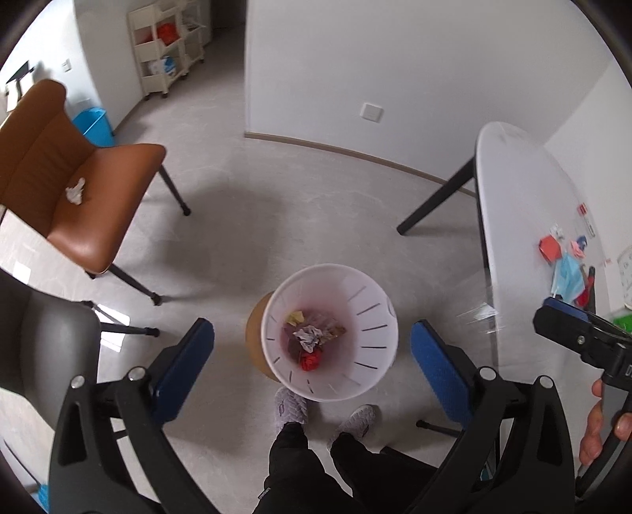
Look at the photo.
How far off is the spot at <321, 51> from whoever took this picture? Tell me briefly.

Seen from the camera, the spot at <321, 51> lies at a depth of 742 millimetres.

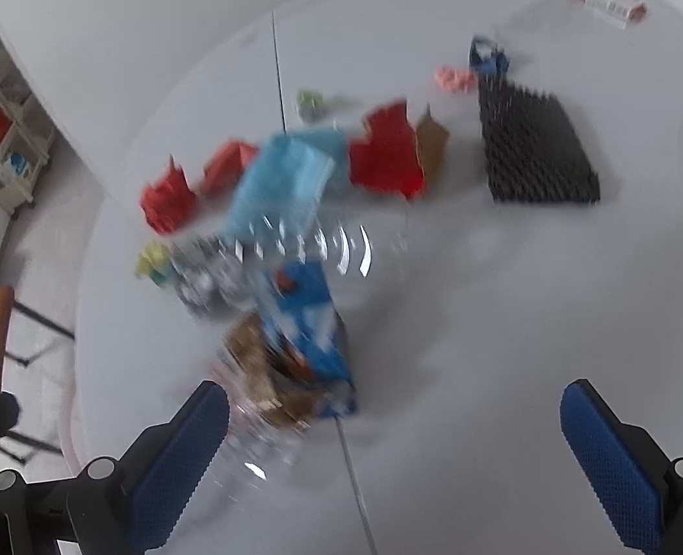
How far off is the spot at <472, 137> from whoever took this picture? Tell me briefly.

Seen from the camera, the spot at <472, 137> lies at a depth of 341 millimetres.

